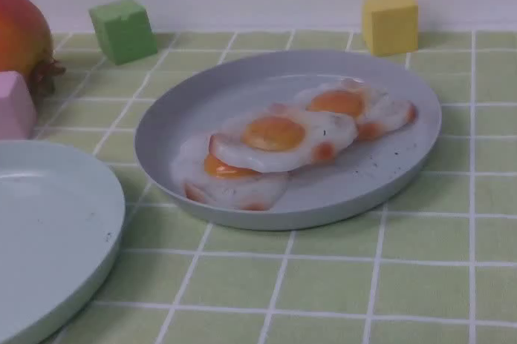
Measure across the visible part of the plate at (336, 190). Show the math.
Real size ≈ 18.1 cm
Edges: (135, 140), (435, 140)
Apparent size = 435 - 135 = 300 px
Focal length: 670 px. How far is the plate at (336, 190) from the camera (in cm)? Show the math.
Depth = focal length * real size / apparent size = 670 * 18.1 / 300 = 40.4 cm
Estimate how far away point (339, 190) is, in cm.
38.5
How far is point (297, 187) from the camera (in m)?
0.390
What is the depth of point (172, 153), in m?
0.417
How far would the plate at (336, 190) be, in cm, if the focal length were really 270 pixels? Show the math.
Depth = focal length * real size / apparent size = 270 * 18.1 / 300 = 16.3 cm
